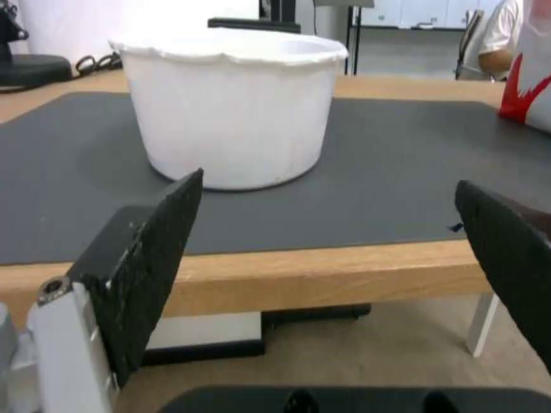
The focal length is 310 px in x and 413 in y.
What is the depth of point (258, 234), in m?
0.244
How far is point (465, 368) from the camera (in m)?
1.148
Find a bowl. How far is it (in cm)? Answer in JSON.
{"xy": [231, 109], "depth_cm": 25.9}
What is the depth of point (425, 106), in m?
0.592
